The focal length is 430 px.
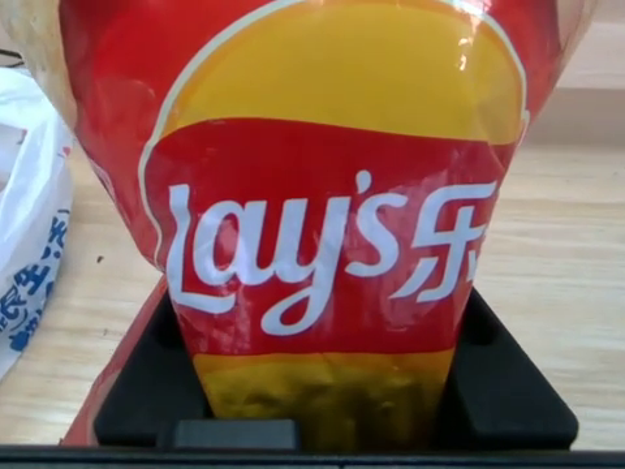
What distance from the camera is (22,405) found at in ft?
0.745

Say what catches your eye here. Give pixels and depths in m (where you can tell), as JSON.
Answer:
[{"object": "chip bag", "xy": [319, 207]}, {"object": "shopping bag", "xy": [11, 248], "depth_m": 0.227}]

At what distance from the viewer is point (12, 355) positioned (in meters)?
0.244

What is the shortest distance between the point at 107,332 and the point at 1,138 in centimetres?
21.1

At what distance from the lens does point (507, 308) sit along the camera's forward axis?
297 mm

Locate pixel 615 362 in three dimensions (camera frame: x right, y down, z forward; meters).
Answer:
(0.183, 0.078, 0.273)

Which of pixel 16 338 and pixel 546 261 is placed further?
pixel 546 261

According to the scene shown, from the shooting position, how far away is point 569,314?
29.8 cm

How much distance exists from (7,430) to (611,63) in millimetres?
664

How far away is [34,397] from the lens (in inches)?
9.11

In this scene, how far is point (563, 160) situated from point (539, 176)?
4.2cm

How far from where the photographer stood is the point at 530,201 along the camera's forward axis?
1.269 ft

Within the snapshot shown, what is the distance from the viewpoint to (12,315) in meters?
0.251

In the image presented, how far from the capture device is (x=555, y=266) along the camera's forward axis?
330 mm

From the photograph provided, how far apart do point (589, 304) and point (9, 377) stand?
375mm

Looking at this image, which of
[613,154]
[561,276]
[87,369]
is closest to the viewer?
[87,369]

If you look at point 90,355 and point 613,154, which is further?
point 613,154

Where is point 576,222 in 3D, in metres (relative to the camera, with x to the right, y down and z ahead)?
(0.217, -0.010, 0.370)
